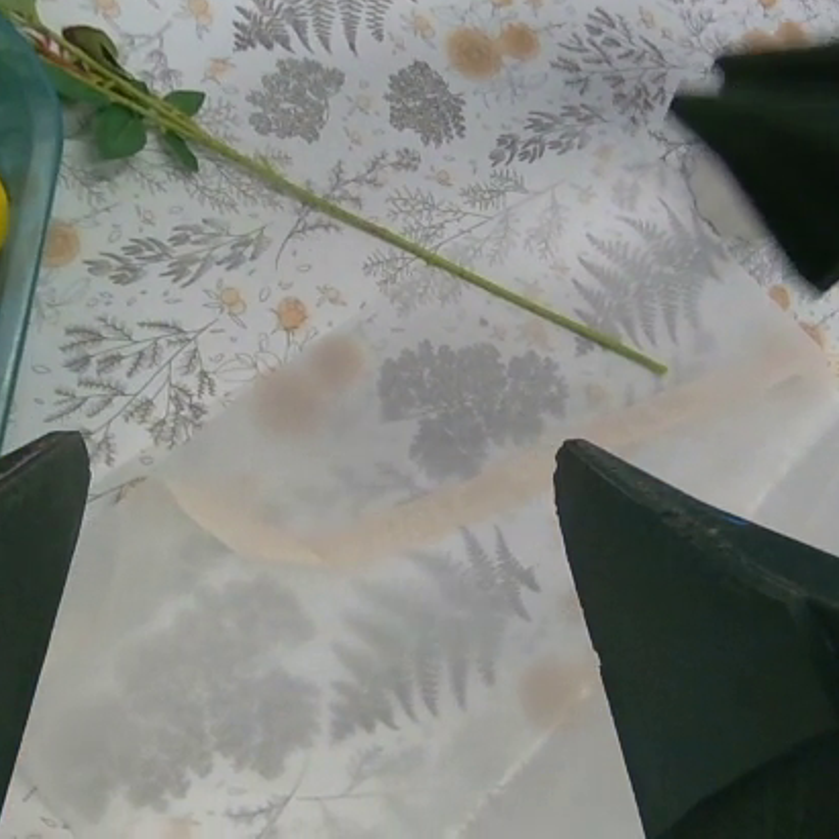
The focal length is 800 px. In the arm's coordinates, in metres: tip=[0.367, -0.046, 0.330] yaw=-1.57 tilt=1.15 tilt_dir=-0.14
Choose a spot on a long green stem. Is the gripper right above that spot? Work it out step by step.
Long green stem: at (158, 109)
Where the gripper would land: (158, 523)
Gap right in the image: about -0.015 m
Gap up in the image: about 0.240 m
Image right, in the arm's axes = (cos(yaw), sin(yaw)) = (cos(-1.57), sin(-1.57)) = (0.001, -1.000)
Image up, in the arm's axes = (-sin(yaw), cos(yaw)) = (1.000, 0.001)
Move = gap right * image right + gap up * image up = -0.015 * (0.001, -1.000) + 0.240 * (1.000, 0.001) = (0.240, 0.015) m
Target = tip + move = (0.367, -0.046) + (0.240, 0.015) = (0.607, -0.031) m
Distance to move = sqrt(0.240^2 + 0.015^2) = 0.240 m
Lined up (within 0.02 m)? 0.240 >= 0.02, so no
